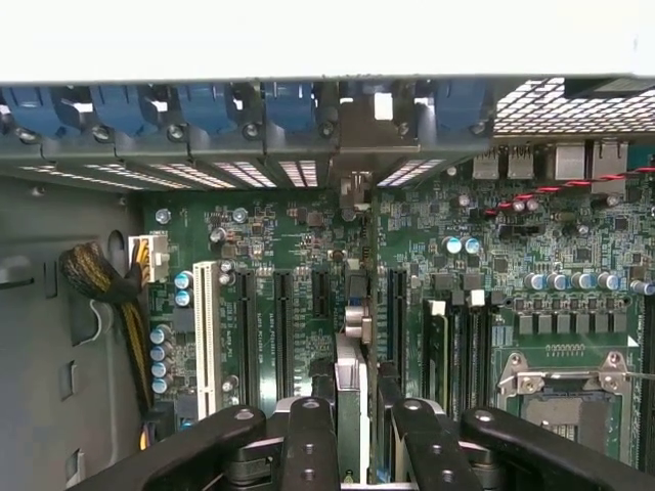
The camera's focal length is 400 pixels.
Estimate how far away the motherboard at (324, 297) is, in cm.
22.1
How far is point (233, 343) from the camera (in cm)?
22.0
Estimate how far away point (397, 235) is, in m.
0.218
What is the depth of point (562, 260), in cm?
22.0
